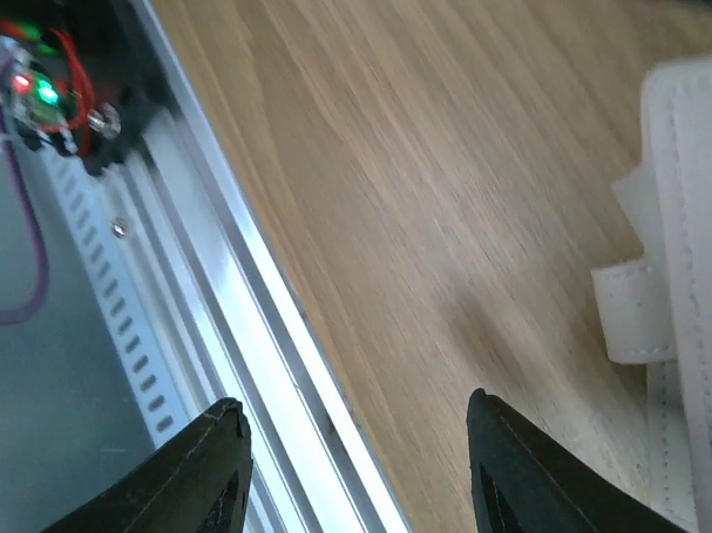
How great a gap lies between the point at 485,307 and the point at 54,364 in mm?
272

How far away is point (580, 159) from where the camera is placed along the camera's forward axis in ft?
0.367

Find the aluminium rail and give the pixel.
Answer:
[250,333]

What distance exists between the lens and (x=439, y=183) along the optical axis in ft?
0.438

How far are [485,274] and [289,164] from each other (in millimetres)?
81

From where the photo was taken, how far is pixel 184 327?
0.696 feet

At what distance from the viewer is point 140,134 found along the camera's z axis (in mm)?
215

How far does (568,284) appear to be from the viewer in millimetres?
116

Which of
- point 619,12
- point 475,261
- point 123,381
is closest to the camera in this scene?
point 619,12

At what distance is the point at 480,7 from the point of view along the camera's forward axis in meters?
0.121

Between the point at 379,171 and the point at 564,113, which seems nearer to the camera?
the point at 564,113

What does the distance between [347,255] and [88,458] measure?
0.222m

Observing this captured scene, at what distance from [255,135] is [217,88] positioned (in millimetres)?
29

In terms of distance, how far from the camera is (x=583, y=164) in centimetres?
11.1

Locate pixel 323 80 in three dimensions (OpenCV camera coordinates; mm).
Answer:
(-11, -63, 153)

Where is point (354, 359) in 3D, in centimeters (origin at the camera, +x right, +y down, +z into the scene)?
(0.0, 3.2, 15.8)

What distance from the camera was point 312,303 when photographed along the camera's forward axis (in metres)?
0.167

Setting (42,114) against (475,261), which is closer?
(475,261)
